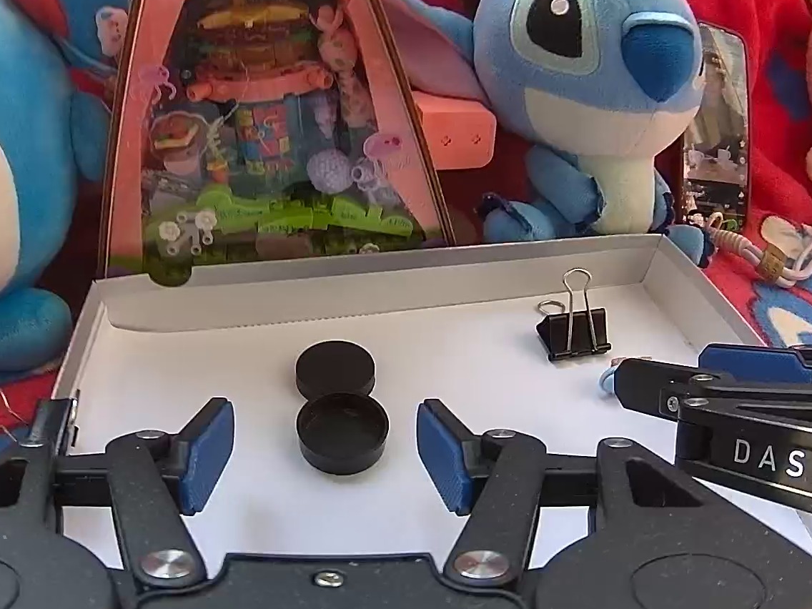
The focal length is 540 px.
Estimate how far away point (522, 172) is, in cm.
27.4
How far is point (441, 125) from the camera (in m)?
0.253
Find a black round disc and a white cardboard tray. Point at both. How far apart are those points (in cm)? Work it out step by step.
Black round disc: pixel (341, 428), depth ≈ 19.4 cm
White cardboard tray: pixel (448, 322), depth ≈ 25.2 cm
Gap across the image ≈ 6.3 cm
Depth gap = 25.2 - 19.4 = 5.8 cm
Straight-line distance = √(gap across the image² + depth gap²) = √(6.3² + 5.8²) = 8.6 cm
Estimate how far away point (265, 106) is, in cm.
22.5
